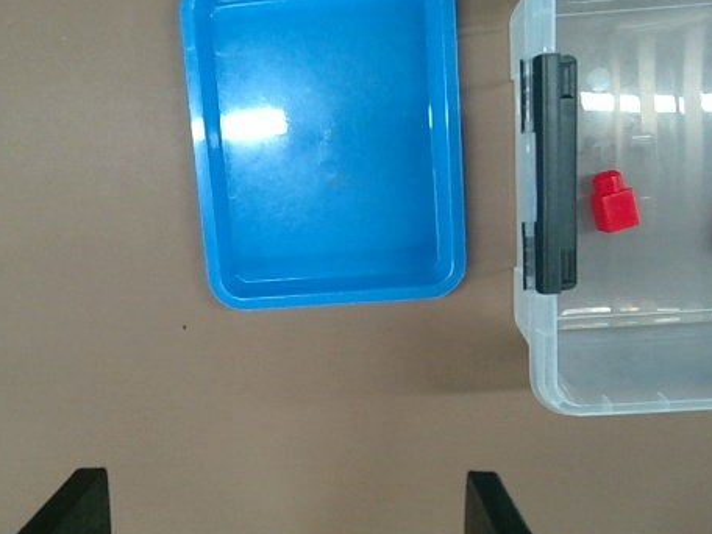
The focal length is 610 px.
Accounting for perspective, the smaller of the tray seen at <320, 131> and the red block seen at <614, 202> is the red block.
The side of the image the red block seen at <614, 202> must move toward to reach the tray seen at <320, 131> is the left.
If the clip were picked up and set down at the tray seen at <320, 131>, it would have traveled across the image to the left.
